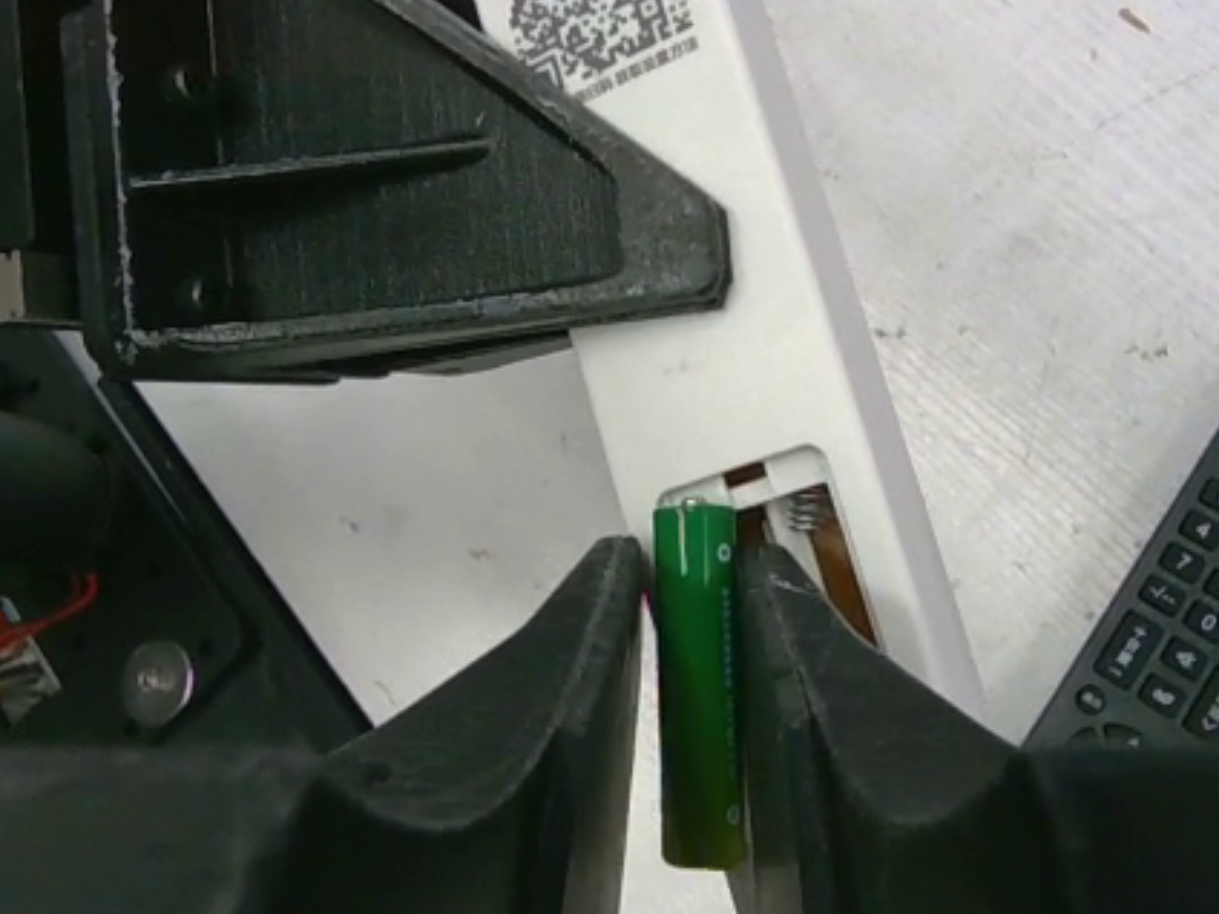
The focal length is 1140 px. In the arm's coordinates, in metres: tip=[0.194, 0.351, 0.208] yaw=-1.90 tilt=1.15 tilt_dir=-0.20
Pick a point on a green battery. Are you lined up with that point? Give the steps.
Green battery: at (697, 536)
Spot straight below the gripper: (690, 566)
Error right in the image: about 0.005 m
Error up in the image: about 0.002 m
Image right, in the arm's axes = (cos(yaw), sin(yaw)) = (cos(-1.90), sin(-1.90)) = (-0.323, -0.946)
Image up, in the arm's axes = (-sin(yaw), cos(yaw)) = (0.946, -0.323)
Move = error right * image right + error up * image up = 0.005 * (-0.323, -0.946) + 0.002 * (0.946, -0.323) = (0.000, -0.005) m
Target = tip + move = (0.194, 0.351) + (0.000, -0.005) = (0.194, 0.346) m
Distance to move = sqrt(0.000^2 + (-0.005)^2) = 0.005 m
Lined up (within 0.02 m)? 0.005 < 0.02, so yes
